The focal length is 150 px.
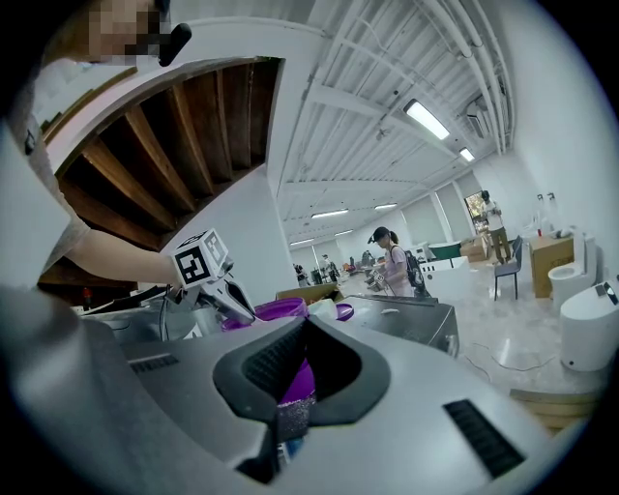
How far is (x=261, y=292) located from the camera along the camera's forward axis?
1.537 meters

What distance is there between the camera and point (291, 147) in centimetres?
146.4

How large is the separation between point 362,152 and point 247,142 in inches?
74.51

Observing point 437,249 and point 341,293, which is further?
point 437,249

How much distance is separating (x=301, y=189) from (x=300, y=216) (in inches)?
56.47

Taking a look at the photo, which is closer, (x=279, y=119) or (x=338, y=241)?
(x=279, y=119)

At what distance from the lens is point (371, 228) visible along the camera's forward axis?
476.4 centimetres

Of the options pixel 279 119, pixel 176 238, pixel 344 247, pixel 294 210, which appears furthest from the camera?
pixel 344 247

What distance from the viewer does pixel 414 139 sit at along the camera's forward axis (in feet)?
6.497

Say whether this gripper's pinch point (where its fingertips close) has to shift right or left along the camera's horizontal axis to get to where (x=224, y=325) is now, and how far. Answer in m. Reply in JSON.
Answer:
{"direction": "left", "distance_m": 0.153}

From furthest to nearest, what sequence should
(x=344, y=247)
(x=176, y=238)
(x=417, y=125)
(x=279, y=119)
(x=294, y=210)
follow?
(x=344, y=247), (x=294, y=210), (x=417, y=125), (x=176, y=238), (x=279, y=119)

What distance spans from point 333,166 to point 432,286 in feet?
9.707

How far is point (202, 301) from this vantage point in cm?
21.9

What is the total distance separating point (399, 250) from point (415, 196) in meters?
4.650

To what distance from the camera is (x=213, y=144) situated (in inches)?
38.02

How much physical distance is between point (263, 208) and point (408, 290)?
190.6 cm

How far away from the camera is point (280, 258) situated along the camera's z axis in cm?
171.1

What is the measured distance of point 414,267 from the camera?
1.347 metres

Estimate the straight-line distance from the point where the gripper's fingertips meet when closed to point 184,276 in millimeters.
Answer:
207

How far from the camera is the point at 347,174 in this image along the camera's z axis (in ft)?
9.262

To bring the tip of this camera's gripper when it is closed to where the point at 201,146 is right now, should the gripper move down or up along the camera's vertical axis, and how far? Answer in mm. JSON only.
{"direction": "up", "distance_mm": 888}

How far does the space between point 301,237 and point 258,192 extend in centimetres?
269.6

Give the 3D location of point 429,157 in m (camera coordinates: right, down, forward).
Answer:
(2.833, -2.073, 2.556)

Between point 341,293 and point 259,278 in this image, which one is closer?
point 341,293

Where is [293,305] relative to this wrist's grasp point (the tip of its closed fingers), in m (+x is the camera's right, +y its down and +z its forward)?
(-0.033, 0.096, 0.230)

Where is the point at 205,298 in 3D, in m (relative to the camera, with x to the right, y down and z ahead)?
(-0.183, 0.094, 0.214)

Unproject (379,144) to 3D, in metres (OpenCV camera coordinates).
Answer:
(1.184, -1.708, 2.059)
